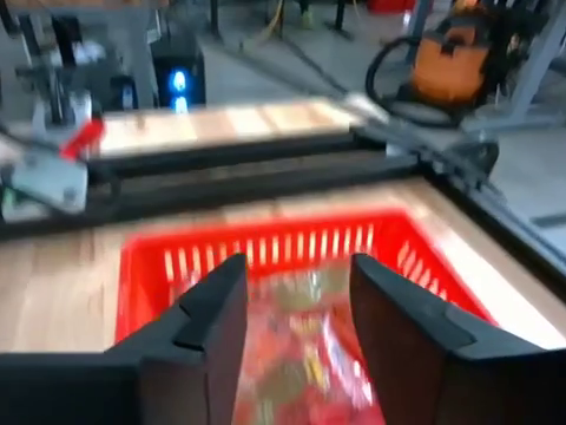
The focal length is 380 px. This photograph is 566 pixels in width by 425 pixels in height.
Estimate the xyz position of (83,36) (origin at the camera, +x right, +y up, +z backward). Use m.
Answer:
(-1.472, 1.297, -2.754)

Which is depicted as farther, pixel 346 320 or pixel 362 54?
pixel 362 54

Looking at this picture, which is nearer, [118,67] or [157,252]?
[157,252]

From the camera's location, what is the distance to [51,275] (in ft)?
0.766

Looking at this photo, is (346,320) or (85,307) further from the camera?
(85,307)

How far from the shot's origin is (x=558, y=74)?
2601 millimetres

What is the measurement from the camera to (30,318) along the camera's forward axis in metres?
0.208

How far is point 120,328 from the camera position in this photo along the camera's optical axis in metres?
0.148

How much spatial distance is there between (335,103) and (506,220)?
0.256m

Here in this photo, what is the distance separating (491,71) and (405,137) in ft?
8.825

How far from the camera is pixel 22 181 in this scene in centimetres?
26.2

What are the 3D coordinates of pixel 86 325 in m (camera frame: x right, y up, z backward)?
(-0.108, -0.062, -0.208)

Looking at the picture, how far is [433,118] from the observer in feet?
8.045

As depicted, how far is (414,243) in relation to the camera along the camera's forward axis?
206mm

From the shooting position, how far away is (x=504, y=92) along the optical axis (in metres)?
2.650

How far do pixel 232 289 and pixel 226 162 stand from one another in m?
0.257

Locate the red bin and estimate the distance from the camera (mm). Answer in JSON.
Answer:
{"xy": [274, 253], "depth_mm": 212}

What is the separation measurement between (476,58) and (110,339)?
109.97 inches
